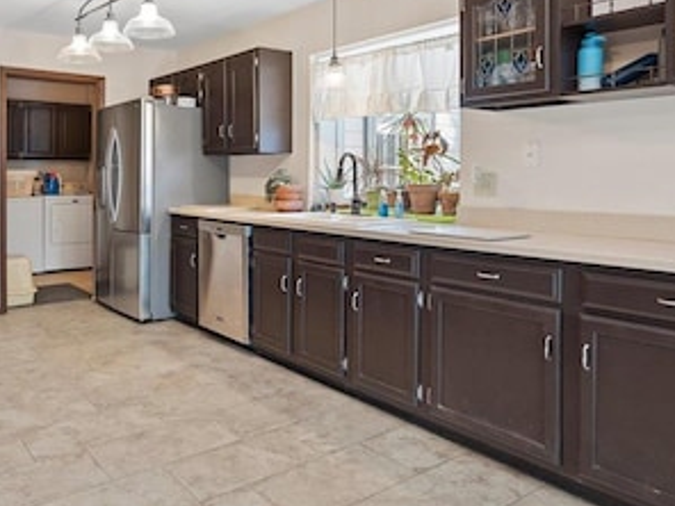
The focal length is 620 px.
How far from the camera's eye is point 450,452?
2817mm

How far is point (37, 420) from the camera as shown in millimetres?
2760

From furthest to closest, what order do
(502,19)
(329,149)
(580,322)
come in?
(329,149), (502,19), (580,322)

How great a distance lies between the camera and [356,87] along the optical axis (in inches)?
160

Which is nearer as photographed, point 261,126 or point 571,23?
point 571,23

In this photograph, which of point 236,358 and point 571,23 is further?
point 236,358

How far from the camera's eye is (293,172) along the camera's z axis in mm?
4574

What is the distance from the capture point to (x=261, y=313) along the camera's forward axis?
12.6 feet

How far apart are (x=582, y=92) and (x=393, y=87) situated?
4.46 ft

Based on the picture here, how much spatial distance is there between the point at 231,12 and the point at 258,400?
2.80 meters

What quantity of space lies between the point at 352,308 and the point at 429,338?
19.4 inches

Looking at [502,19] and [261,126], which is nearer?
[502,19]

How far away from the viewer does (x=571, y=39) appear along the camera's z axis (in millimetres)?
2793

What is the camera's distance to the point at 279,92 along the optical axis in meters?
4.44

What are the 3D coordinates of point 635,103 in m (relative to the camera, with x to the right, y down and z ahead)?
(1.20, -0.64, 2.83)

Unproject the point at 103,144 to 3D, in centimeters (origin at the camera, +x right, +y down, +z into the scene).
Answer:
(-196, -90, 482)

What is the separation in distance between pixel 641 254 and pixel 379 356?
1.26 meters

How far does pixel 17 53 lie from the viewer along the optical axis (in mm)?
4525

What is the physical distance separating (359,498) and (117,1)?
342 cm

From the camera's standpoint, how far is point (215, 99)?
4655mm

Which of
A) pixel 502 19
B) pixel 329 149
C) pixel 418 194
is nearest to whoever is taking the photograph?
pixel 502 19

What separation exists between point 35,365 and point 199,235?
4.68 feet

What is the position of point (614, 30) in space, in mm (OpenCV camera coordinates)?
(1151, -971, 2856)
